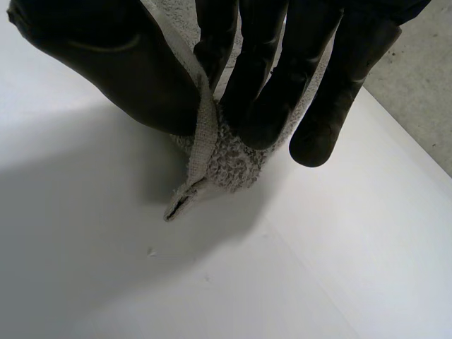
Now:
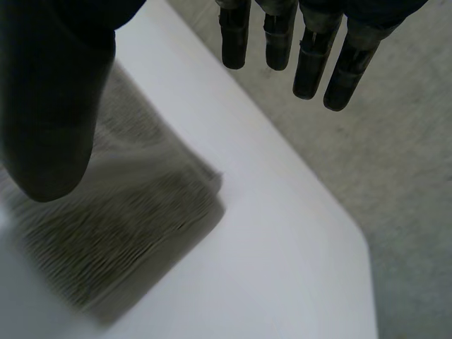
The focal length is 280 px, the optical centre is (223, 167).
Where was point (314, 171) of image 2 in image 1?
[448, 172]
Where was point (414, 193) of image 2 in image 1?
out of view
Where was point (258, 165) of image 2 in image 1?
[397, 157]
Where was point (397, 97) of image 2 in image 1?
out of view
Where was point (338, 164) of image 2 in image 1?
out of view
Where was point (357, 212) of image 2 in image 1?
out of view
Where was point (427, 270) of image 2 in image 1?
out of view
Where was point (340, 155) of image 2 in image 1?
out of view
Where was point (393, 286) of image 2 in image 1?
out of view
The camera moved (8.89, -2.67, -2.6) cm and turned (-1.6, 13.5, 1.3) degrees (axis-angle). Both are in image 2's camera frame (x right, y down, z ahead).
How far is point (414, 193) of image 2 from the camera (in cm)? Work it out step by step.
Same point in image 1: out of view, so can't triangulate
Depth ~ 58.7 cm
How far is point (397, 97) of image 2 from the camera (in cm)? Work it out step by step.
Same point in image 1: out of view, so can't triangulate
Depth ~ 54.4 cm
